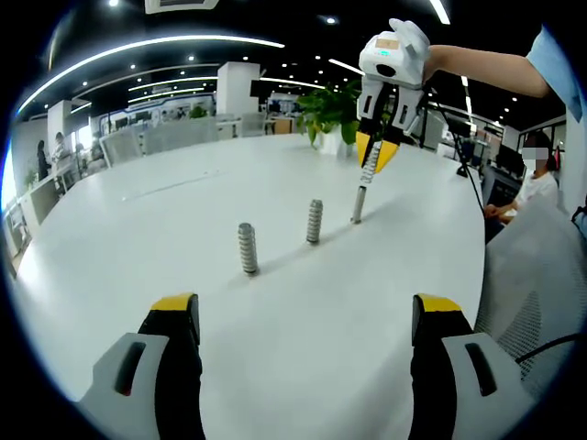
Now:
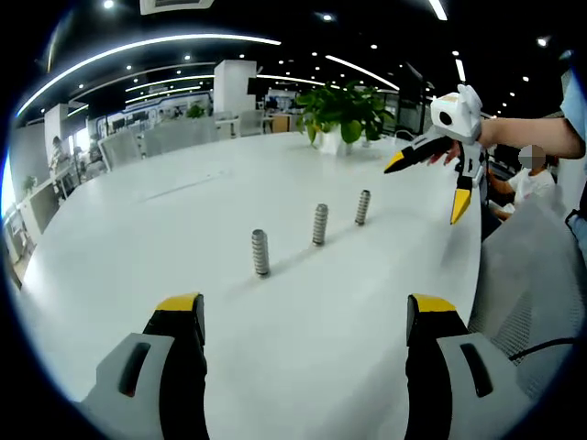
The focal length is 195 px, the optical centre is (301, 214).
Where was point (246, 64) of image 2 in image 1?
[249, 66]
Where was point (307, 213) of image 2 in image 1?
[303, 211]
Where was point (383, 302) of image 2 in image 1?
[381, 304]
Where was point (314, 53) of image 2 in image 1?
[317, 57]
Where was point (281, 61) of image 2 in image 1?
[284, 64]
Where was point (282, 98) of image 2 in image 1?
[284, 102]
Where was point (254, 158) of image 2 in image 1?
[253, 157]
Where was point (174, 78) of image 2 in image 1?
[178, 79]
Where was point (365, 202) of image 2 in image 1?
[361, 199]
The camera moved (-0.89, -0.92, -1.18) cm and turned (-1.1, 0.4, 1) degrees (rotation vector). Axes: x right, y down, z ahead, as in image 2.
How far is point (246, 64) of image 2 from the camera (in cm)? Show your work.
Match in image 1: (249, 66)
Lens distortion: too large to triangulate
Depth ≈ 398.6 cm
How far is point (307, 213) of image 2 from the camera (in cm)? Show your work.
Match in image 1: (303, 211)
Lens distortion: small
With the camera's turn undone = (303, 211) rotated by (1.1, -0.4, -1) degrees = (302, 207)
Shift in y = 207 − 213 = -6 px, too small to triangulate
Depth ≈ 33.2 cm
